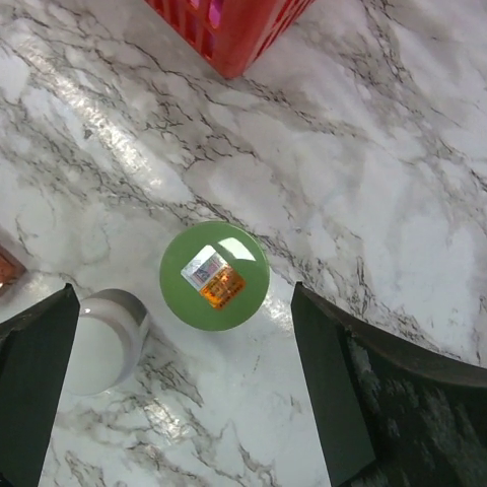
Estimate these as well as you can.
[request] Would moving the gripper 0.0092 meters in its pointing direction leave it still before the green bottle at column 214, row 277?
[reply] Yep.
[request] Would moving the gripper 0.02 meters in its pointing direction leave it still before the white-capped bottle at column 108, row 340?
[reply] Nope.
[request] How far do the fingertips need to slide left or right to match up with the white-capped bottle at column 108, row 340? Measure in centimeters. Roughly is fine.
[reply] My estimate is 4 centimeters left.
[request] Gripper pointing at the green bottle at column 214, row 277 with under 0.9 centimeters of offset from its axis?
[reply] Nope.
